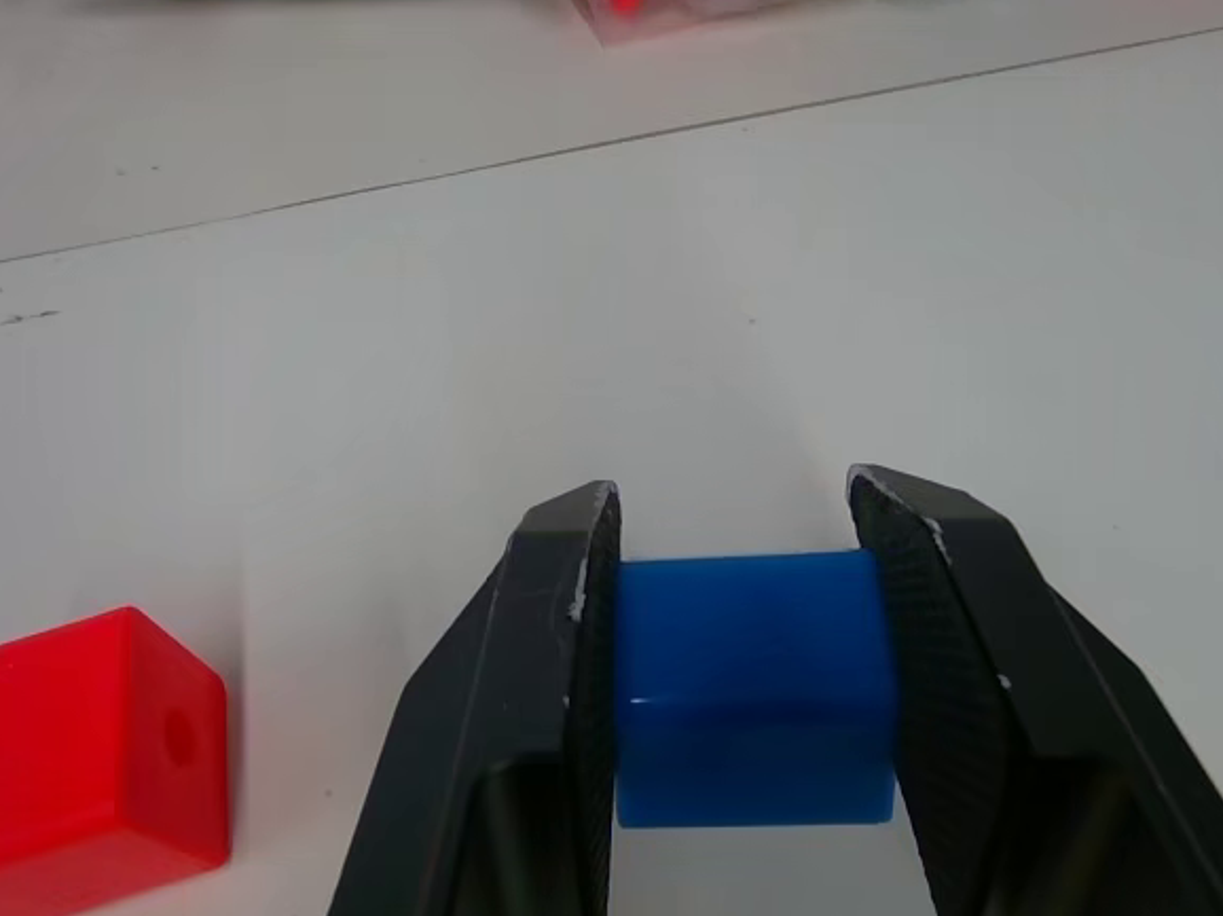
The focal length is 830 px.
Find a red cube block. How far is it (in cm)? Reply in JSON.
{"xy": [96, 766], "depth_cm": 9.5}
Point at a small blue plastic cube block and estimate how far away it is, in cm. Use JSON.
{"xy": [752, 680], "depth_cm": 7.6}
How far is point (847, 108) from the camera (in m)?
0.225
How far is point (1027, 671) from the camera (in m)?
0.062
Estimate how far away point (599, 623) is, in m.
0.074
